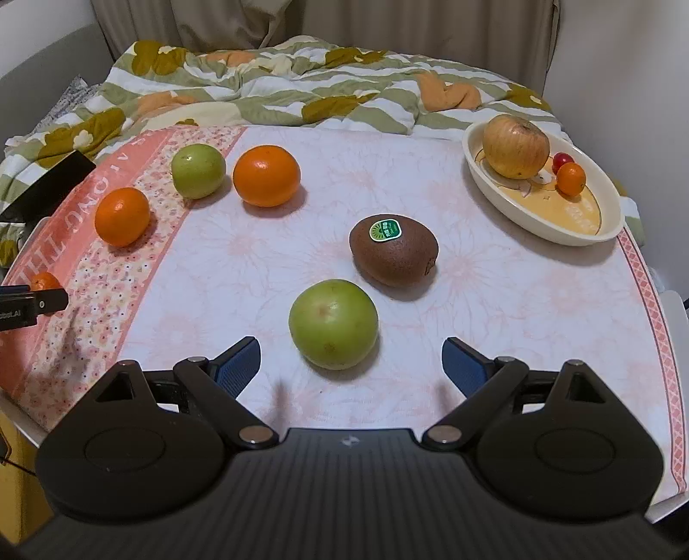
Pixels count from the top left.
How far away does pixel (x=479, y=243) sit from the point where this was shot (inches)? 10.1 inches
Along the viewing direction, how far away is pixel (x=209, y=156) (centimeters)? 26.4 centimeters
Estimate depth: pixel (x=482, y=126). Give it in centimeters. 32.1 centimeters
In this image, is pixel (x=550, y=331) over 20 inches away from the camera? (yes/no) no
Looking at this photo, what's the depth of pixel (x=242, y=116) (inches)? 27.8 inches
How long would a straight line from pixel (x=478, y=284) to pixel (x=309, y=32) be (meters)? 1.396 meters
